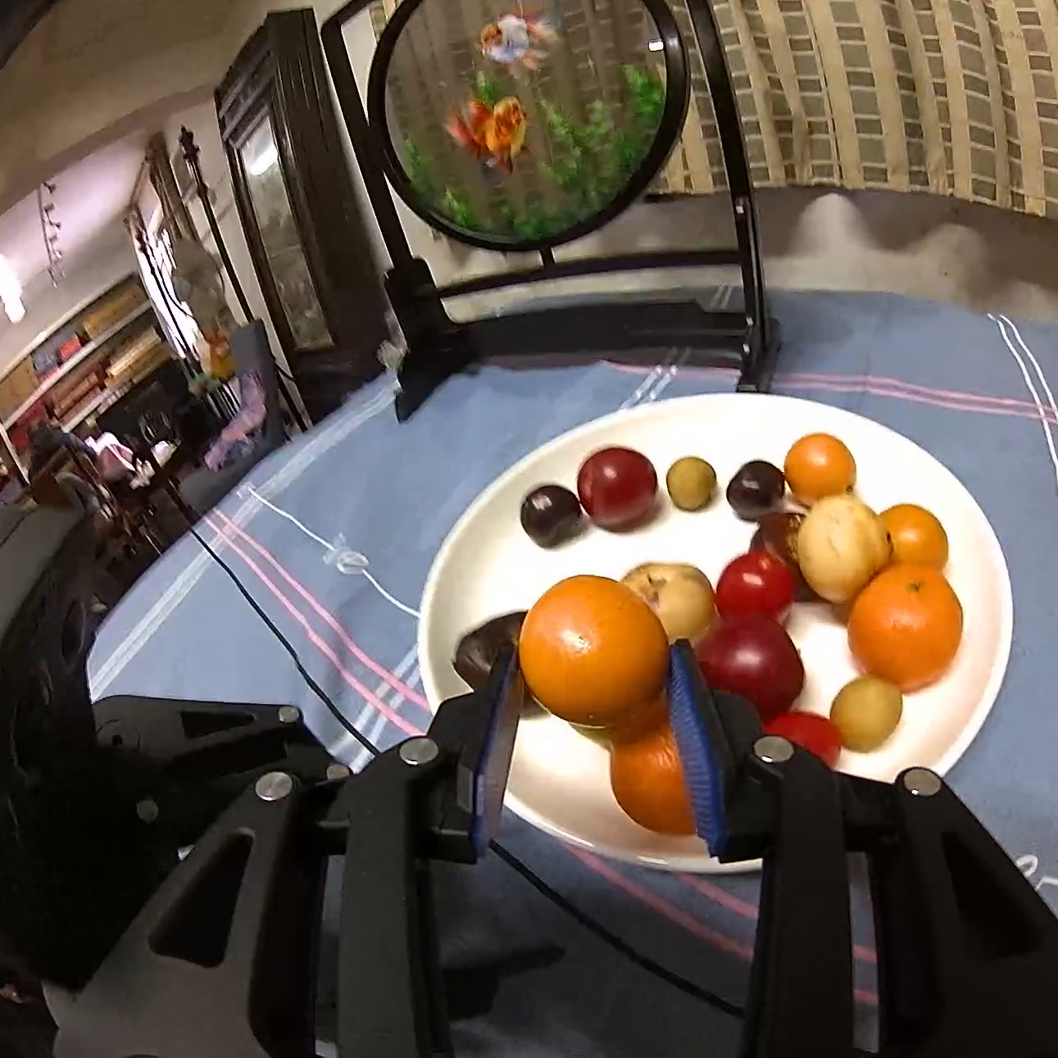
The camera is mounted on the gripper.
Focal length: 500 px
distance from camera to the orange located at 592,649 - 10.3 centimetres.
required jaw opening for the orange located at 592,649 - 3.4 centimetres.
